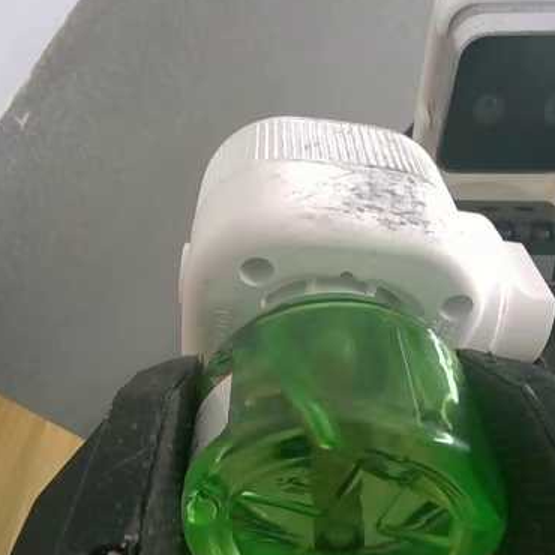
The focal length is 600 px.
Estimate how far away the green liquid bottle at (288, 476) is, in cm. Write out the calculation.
True size: about 4.0 cm
Opposite edges: (182, 515), (471, 411)
Size in the image = sqrt((471 - 182)^2 + (515 - 411)^2) = 307 px
Distance = focal length * true size / size in the image = 600 * 4.0 / 307 = 7.8 cm
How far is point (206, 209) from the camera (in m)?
0.100
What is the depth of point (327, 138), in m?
0.110
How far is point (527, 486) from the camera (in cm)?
7.0
